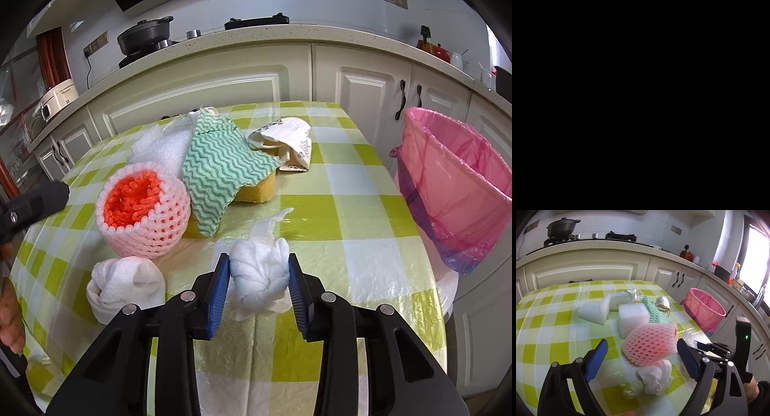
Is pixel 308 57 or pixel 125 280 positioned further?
pixel 308 57

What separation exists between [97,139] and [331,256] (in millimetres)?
842

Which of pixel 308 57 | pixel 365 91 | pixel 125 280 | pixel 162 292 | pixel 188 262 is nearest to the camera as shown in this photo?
pixel 125 280

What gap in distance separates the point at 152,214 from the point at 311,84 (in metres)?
0.484

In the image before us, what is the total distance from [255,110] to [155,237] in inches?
14.50

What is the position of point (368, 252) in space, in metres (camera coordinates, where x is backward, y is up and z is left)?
(-0.149, -0.036, -0.096)

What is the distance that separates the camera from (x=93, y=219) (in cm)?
22.3

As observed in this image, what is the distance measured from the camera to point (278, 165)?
7.57 inches

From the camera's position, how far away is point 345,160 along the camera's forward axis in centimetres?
24.0

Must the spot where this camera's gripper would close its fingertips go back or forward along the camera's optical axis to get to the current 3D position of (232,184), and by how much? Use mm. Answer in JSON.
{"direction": "forward", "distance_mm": 27}

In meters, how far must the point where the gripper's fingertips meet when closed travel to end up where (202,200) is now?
0.073

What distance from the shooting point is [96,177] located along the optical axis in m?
0.316

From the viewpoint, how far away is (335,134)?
0.950ft

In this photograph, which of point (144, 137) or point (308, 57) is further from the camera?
point (308, 57)

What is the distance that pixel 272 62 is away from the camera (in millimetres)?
375

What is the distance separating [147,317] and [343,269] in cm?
14.0

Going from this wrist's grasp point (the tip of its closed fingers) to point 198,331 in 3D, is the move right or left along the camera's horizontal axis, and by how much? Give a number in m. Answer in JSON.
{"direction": "left", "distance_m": 0.024}

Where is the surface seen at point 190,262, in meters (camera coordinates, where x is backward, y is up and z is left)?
(-0.164, -0.045, 0.058)

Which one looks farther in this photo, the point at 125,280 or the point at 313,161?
the point at 313,161

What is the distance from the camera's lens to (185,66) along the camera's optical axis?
1.248 feet

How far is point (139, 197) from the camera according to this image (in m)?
0.116

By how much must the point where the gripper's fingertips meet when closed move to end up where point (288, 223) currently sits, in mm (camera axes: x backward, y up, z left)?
(-52, 25, -28)

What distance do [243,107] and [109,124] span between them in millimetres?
500

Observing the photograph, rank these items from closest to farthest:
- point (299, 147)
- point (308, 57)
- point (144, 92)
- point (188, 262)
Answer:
point (188, 262) < point (299, 147) < point (308, 57) < point (144, 92)

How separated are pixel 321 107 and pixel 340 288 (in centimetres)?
39.2

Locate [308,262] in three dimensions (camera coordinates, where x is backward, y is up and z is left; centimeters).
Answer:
(-15.2, -4.1, -4.1)

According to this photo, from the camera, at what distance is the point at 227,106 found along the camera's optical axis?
0.473m
